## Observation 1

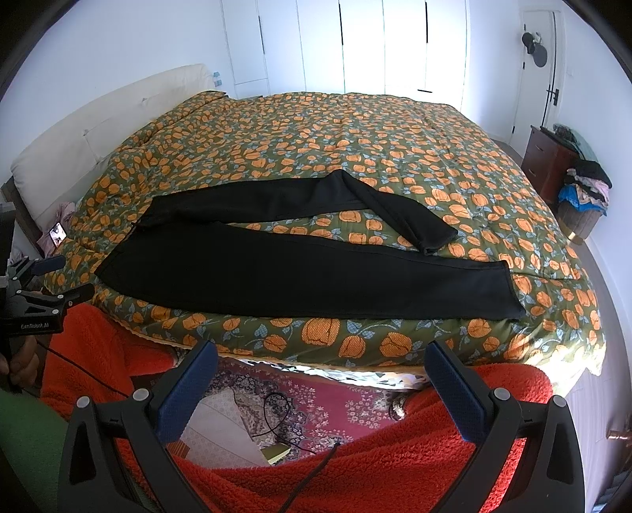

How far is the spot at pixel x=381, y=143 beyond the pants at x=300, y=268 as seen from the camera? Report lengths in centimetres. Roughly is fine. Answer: 34
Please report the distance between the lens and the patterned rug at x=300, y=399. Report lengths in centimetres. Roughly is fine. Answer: 68
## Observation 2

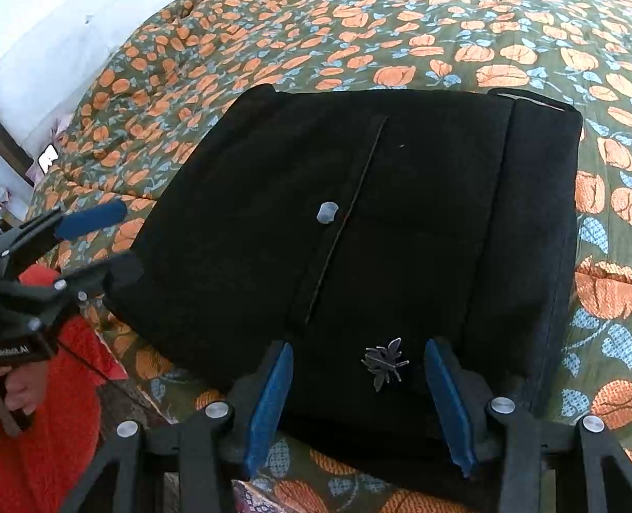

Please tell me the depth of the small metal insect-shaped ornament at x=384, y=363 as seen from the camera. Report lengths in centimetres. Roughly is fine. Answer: 12
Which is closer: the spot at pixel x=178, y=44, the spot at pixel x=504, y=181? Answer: spot at pixel x=504, y=181
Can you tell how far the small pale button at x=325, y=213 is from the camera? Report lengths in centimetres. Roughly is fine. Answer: 15
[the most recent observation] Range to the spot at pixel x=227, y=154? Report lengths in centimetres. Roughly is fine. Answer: 23
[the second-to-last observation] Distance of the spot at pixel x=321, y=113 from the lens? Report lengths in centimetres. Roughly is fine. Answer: 108
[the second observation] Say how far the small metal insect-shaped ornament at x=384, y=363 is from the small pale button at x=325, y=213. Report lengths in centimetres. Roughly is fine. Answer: 7
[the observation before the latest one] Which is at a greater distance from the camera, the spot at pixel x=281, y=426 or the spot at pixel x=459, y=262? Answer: spot at pixel x=281, y=426
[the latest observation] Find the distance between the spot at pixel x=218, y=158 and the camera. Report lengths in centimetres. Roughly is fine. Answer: 24
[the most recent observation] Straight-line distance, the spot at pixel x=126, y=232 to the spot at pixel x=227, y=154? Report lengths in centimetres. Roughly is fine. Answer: 16
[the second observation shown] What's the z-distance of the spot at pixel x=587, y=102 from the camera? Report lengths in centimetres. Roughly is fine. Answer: 18
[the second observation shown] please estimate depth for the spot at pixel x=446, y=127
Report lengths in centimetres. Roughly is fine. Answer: 14
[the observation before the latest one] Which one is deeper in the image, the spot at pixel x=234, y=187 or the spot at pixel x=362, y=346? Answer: spot at pixel x=234, y=187
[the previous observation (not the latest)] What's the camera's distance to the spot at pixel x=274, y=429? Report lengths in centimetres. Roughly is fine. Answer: 61
